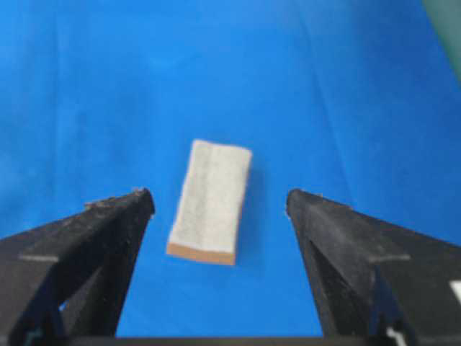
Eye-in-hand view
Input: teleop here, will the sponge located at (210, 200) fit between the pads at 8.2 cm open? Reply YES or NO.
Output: YES
